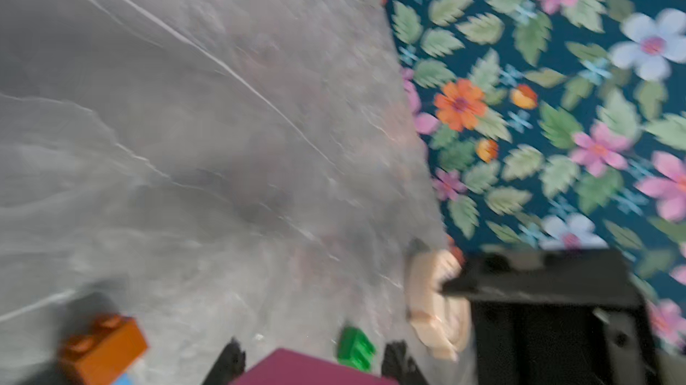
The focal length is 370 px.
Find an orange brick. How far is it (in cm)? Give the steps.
Location: (98, 356)
Edge pixels: (89, 334), (123, 374)
Apparent size = √((123 - 89)² + (374 - 334)²) = 52 px
True size ≈ 2.7 cm
Distance from the camera = focal length × true size / apparent size = 370 × 2.7 / 52 = 19.2 cm
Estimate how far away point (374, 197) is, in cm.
49.1
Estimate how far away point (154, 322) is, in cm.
23.6
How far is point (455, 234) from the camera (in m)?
0.73
